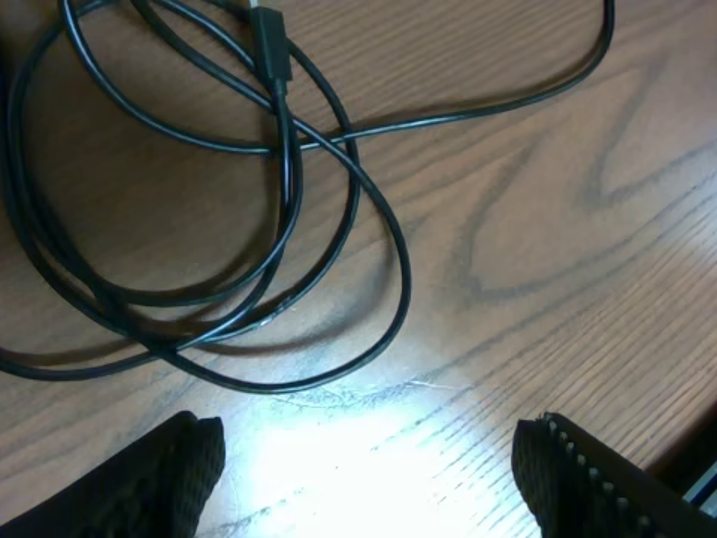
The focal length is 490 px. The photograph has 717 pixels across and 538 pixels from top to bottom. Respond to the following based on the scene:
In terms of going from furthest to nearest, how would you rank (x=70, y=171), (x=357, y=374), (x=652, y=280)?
1. (x=652, y=280)
2. (x=357, y=374)
3. (x=70, y=171)

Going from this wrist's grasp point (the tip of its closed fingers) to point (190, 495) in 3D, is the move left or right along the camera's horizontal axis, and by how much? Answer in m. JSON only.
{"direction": "left", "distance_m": 0.033}

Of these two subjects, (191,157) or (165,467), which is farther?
(191,157)

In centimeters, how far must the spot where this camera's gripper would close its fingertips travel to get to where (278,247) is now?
13.3

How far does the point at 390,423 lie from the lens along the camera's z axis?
0.235m

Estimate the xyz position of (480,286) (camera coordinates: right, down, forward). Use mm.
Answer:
(63, 9, 251)

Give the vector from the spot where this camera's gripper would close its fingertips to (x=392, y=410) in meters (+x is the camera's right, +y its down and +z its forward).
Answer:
(0.015, 0.035, 0.140)

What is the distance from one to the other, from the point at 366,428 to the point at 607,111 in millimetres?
223

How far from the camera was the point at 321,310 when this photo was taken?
0.228m

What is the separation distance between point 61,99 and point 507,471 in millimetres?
271

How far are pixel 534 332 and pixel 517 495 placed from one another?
8.6 centimetres

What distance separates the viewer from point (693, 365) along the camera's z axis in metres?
0.289

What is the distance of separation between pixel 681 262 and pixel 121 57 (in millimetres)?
321

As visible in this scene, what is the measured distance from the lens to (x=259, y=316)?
0.219 metres

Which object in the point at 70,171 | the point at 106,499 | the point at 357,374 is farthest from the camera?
the point at 357,374

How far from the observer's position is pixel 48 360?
19.7 centimetres

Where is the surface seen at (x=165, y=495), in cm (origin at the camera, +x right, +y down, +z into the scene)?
(-3.2, 3.8, 8.1)

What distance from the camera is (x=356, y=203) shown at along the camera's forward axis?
232 millimetres

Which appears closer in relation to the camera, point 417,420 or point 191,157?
point 191,157

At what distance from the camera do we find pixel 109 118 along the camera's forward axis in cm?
20.5

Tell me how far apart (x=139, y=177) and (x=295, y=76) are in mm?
83

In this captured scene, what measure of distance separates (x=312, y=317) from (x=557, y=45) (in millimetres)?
203

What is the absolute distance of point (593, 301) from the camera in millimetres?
270

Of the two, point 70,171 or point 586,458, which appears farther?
point 70,171

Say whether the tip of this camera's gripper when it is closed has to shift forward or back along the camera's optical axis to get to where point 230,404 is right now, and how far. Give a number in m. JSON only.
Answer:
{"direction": "forward", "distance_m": 0.120}

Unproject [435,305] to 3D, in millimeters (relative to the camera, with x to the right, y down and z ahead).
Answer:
(39, 18, 243)

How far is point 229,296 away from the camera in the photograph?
21.6 centimetres
